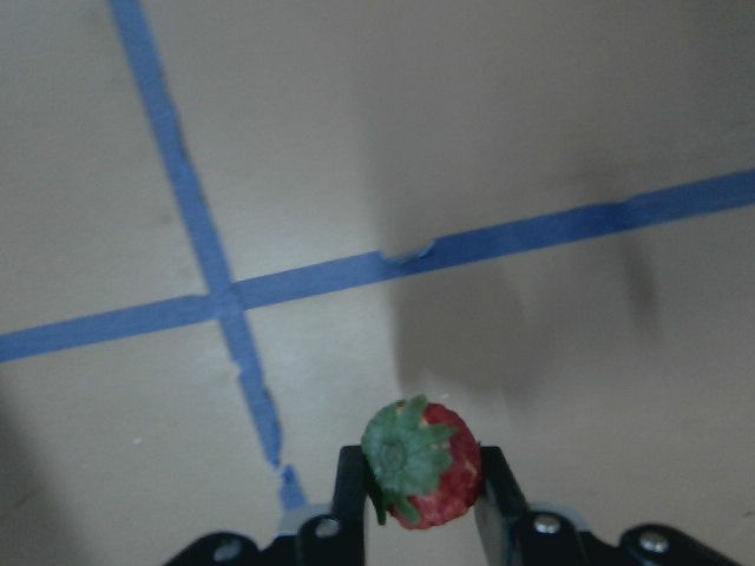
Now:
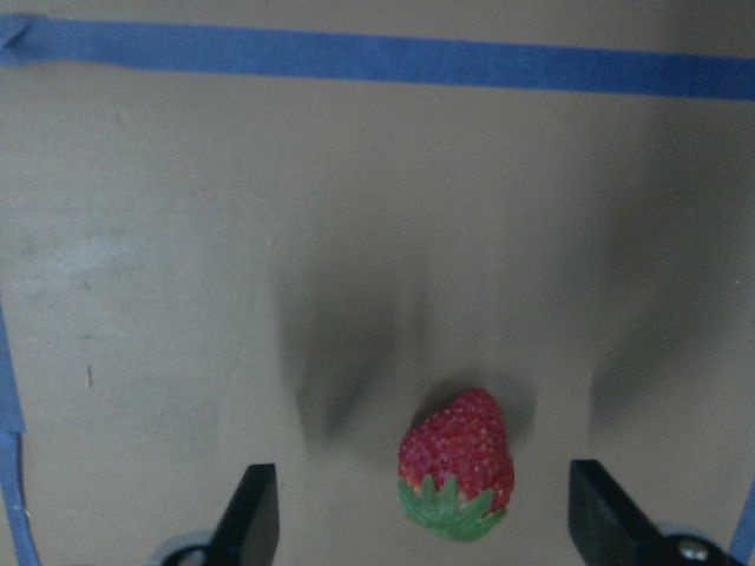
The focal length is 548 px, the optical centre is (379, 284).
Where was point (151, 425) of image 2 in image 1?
out of view
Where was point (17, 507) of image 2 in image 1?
out of view
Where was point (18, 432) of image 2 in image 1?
out of view
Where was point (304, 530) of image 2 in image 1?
out of view
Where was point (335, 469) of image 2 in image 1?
out of view
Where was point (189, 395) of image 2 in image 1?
out of view
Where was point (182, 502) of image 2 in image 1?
out of view
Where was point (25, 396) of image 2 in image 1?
out of view
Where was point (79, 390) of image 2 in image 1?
out of view
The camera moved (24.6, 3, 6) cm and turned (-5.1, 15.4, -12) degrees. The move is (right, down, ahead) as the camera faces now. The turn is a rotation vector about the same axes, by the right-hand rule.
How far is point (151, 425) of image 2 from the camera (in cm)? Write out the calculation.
Match in image 1: out of view, so can't triangulate
Estimated depth ~ 16.0 cm
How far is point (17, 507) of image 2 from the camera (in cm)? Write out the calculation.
Match in image 1: out of view, so can't triangulate
Estimated depth ~ 16.6 cm
